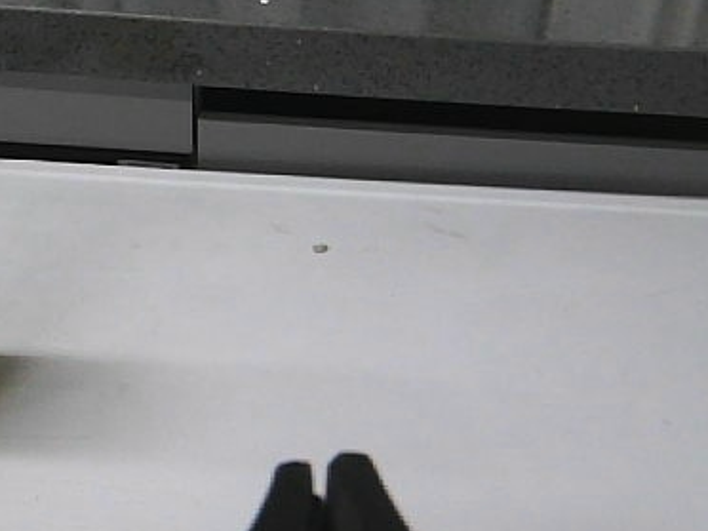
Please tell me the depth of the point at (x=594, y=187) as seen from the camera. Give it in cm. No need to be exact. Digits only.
60

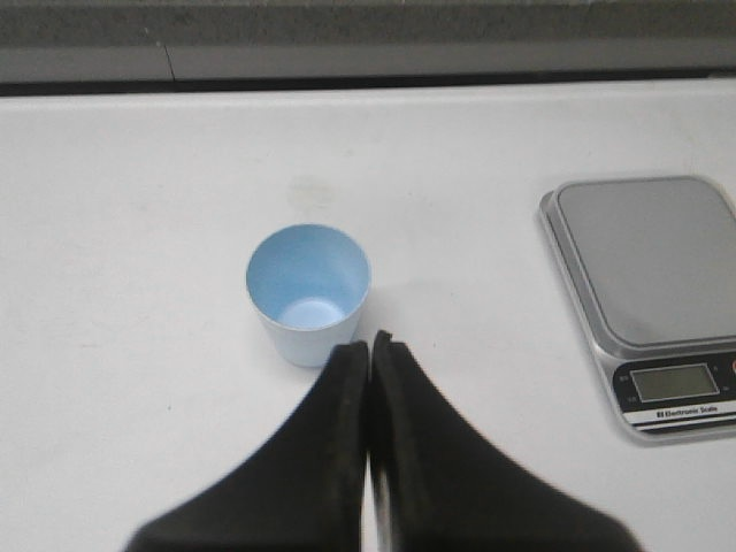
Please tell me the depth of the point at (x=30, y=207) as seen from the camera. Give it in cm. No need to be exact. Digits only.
44

